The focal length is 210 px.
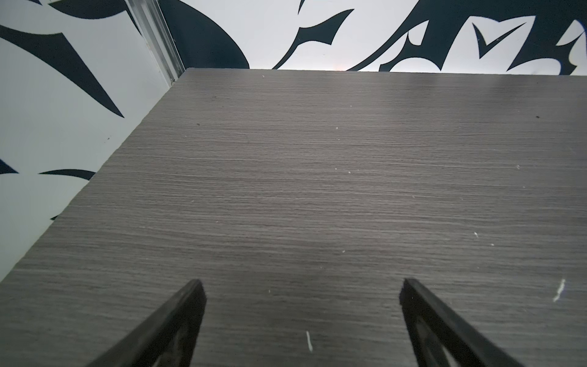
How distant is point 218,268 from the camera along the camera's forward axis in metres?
0.165

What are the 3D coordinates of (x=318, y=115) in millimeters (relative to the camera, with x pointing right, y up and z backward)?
(26, 81, -296)

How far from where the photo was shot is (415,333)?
0.277ft

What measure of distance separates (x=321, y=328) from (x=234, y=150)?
19.5cm

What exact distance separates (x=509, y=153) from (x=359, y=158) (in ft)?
0.577

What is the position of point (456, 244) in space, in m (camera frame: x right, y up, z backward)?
(0.131, -0.055, -0.173)

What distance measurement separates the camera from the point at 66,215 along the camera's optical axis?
0.199m

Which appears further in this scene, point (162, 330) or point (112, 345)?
point (112, 345)

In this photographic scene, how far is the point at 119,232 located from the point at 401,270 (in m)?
0.247

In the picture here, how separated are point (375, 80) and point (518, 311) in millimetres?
325

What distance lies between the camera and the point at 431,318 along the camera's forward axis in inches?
2.90

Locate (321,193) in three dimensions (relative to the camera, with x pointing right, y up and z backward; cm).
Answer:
(2.1, -1.7, -21.0)

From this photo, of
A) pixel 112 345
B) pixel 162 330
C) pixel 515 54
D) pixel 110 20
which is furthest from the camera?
pixel 515 54

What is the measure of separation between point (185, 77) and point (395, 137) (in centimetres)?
37.3

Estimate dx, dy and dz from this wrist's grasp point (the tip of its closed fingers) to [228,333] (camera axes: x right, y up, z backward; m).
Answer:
(-0.048, -0.049, -0.045)

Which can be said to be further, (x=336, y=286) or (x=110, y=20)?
(x=110, y=20)

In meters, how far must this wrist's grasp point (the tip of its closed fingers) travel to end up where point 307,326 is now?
0.065

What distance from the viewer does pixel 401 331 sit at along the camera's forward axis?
13.7 cm

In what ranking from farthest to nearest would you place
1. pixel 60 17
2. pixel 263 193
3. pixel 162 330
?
pixel 60 17
pixel 263 193
pixel 162 330

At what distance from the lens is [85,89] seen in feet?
0.930

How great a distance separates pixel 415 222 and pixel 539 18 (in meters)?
0.441

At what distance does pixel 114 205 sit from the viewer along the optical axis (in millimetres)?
206

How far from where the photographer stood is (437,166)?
0.229m

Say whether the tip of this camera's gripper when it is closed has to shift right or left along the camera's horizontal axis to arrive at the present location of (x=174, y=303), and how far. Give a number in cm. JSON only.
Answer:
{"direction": "left", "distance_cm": 4.6}

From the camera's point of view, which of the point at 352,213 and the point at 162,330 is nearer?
the point at 162,330

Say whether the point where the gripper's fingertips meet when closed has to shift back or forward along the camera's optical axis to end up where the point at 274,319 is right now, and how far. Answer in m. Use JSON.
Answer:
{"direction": "forward", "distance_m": 0.049}

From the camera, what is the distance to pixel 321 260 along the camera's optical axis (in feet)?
0.550
